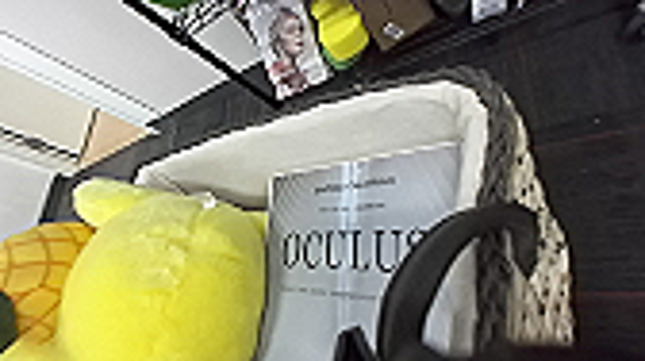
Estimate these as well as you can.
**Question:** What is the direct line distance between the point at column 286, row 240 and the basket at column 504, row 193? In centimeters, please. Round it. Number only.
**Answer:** 18

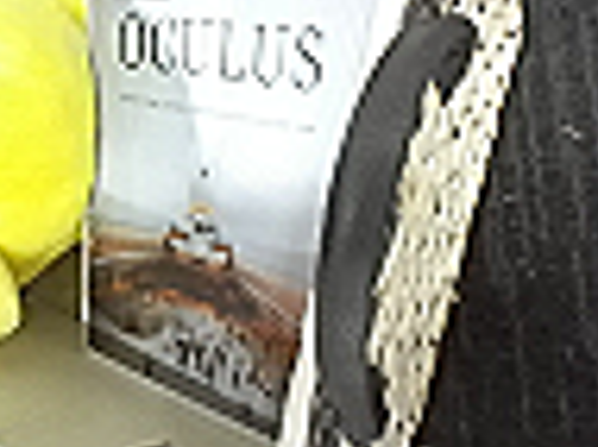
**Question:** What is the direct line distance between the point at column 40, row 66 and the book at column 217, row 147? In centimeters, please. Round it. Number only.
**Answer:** 10

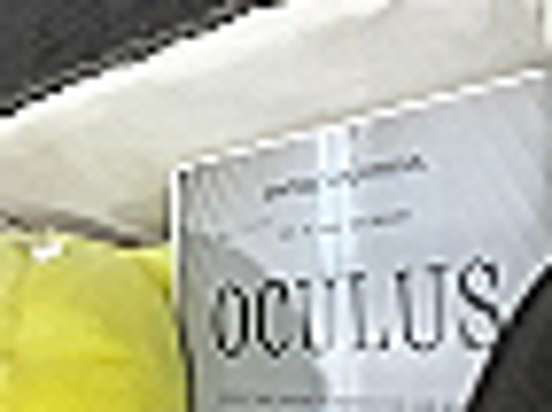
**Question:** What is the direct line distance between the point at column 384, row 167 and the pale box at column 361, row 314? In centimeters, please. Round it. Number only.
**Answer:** 5

